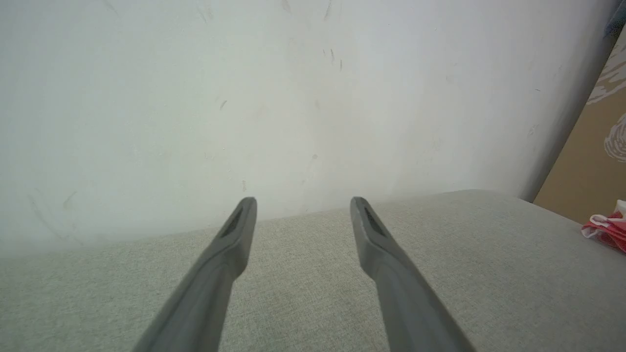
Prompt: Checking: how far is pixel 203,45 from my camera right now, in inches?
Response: About 11 inches.

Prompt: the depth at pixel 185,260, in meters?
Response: Estimated at 0.21 meters.

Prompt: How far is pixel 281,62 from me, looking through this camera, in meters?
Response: Roughly 0.34 meters.

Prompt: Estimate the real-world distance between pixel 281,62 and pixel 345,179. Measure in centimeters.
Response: The distance is about 24 centimeters.

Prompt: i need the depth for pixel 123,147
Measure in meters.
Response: Somewhere near 0.30 meters.

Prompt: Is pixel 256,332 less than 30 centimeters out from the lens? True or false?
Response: true

